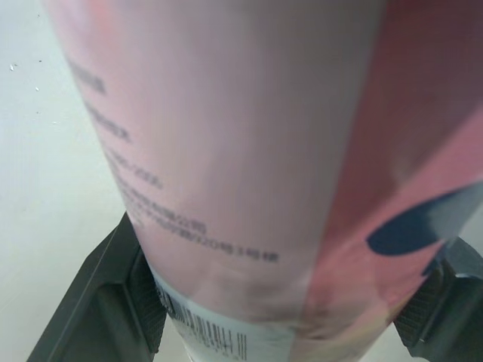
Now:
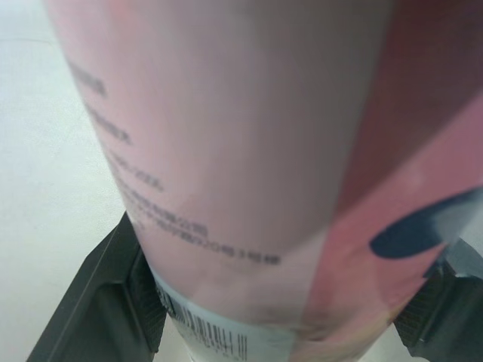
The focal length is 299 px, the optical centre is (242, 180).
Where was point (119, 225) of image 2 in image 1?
on the gripper
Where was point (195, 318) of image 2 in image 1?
on the gripper
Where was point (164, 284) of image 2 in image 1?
on the gripper
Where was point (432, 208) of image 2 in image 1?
on the gripper
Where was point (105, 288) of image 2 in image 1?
on the gripper
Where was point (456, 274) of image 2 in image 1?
on the gripper
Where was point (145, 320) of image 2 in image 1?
on the gripper
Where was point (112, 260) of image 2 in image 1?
on the gripper
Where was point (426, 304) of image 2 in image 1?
on the gripper
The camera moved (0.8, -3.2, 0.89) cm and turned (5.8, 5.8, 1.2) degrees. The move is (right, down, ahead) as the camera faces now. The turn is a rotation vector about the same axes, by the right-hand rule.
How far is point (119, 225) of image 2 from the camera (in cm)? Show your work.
Match in image 1: it moves with the camera, so can't triangulate
Depth by eye ≈ 6.9 cm
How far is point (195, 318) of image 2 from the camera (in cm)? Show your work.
Match in image 1: it moves with the camera, so can't triangulate
Depth by eye ≈ 5.9 cm
